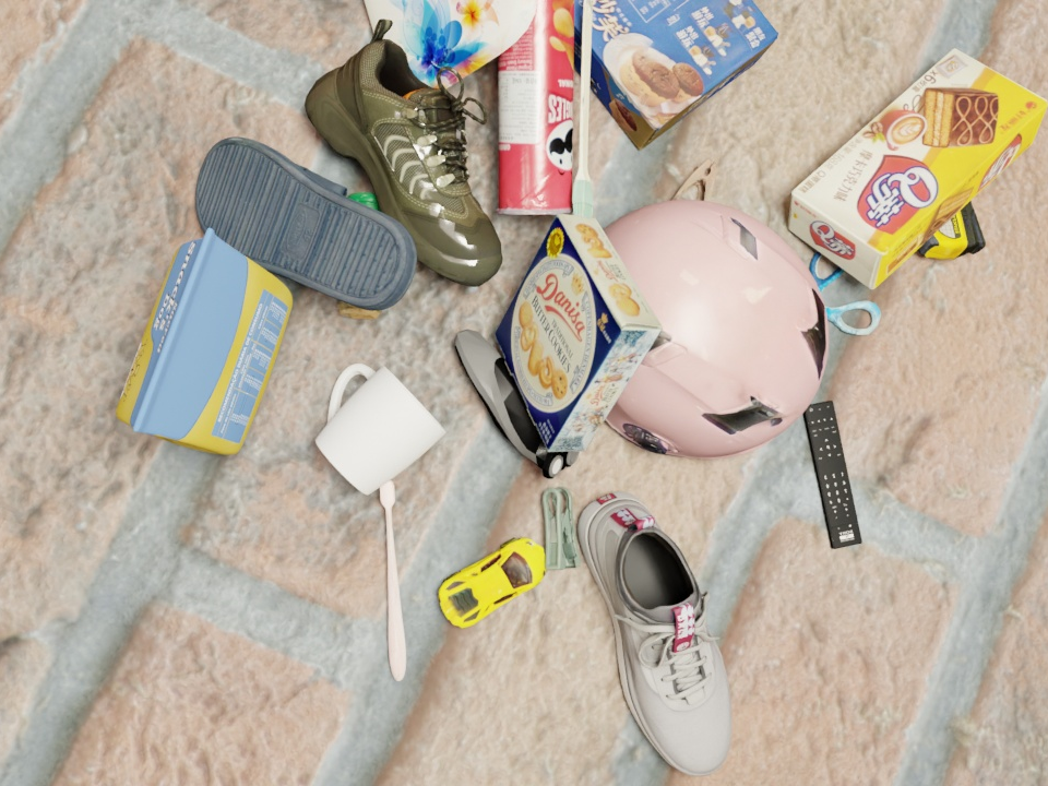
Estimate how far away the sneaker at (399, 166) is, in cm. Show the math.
Opposite edges: (331, 70), (495, 275)
Physical size across the line of sight ≈ 22.7 cm
Size in the image = √((495 − 331)² + (275 − 70)²) = 263 px
Focal length ≈ 1000 px
Depth = focal length × physical size ÷ size in the image = 1000 × 22.7 ÷ 263 = 86.3 cm
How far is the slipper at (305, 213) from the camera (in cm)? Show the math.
Opposite edges: (199, 171), (410, 285)
Physical size across the line of sight ≈ 20.6 cm
Size in the image = √((410 − 199)² + (285 − 171)²) = 240 px
Depth = focal length × physical size ÷ size in the image = 1000 × 20.6 ÷ 240 = 85.8 cm
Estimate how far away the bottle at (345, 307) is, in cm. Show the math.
Opposite edges: (357, 192), (358, 320)
Physical size across the line of sight ≈ 11.6 cm
Size in the image = √((358 − 357)² + (320 − 192)²) = 128 px
Depth = focal length × physical size ÷ size in the image = 1000 × 11.6 ÷ 128 = 90.6 cm
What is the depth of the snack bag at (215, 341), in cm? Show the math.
Opposite edges: (210, 228), (135, 432)
Physical size across the line of sight ≈ 17.4 cm
Size in the image = √((210 − 135)² + (432 − 228)²) = 217 px
Depth = focal length × physical size ÷ size in the image = 1000 × 17.4 ÷ 217 = 80.2 cm
